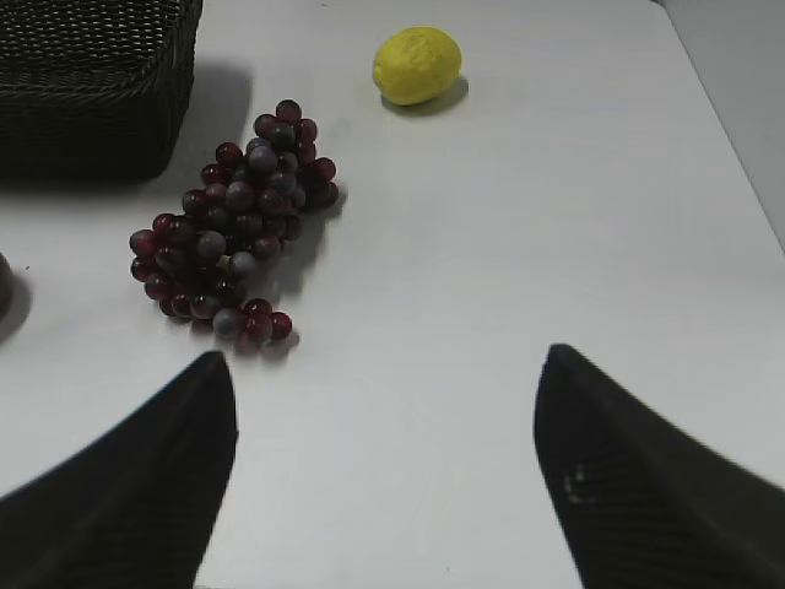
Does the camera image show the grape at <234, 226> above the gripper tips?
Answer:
yes
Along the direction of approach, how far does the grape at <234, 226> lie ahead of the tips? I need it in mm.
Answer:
269 mm
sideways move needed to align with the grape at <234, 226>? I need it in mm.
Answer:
95 mm to the left
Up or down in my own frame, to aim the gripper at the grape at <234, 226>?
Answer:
down
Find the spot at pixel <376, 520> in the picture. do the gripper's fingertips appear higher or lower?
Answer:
higher
